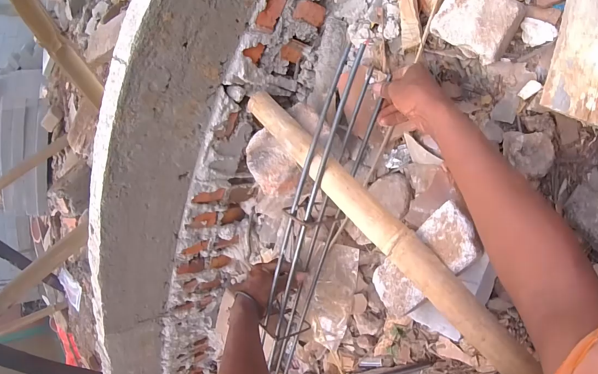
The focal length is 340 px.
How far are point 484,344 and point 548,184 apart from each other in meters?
0.242

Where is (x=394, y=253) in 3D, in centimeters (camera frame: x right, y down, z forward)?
(11.1, 7.8, 37.7)

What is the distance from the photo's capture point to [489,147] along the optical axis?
11.93 inches

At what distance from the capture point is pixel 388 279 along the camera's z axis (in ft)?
1.340

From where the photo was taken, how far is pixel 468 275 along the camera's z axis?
1.216ft

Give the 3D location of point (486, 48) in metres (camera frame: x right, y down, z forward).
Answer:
(0.226, -0.184, 0.353)

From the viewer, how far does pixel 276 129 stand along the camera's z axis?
0.518m

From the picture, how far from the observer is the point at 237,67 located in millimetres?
516

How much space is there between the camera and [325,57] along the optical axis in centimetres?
57.9

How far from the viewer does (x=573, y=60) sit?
29.4 cm

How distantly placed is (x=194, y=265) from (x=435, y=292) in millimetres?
538

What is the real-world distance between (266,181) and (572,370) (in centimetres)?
46.3

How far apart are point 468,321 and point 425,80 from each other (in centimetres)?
29.3

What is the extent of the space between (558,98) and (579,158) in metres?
0.097

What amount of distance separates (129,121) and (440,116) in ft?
1.373

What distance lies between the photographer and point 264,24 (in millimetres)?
502

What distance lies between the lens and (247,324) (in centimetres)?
48.3

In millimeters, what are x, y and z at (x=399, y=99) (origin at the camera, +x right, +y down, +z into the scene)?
(121, -110, 397)
